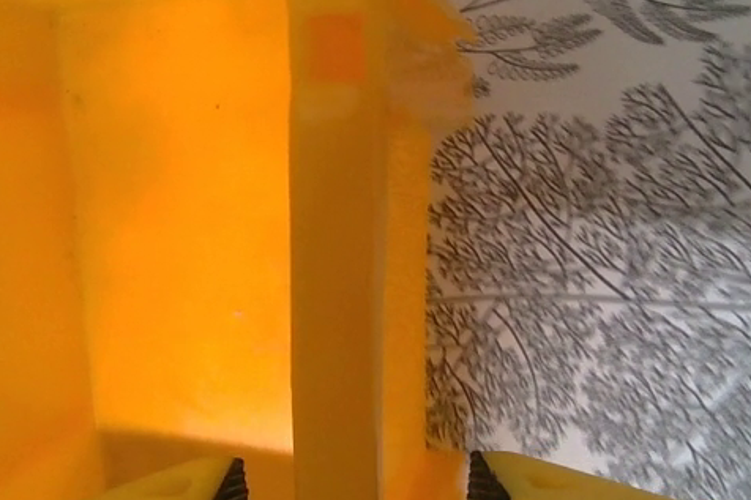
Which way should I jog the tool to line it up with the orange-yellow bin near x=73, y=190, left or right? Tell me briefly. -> In this image, the orange-yellow bin near x=73, y=190 sits on the gripper's left.
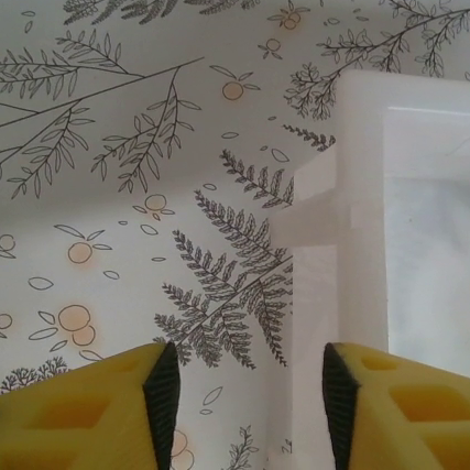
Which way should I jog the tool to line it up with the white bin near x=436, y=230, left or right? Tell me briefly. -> In this image, the white bin near x=436, y=230 sits on the gripper's right.
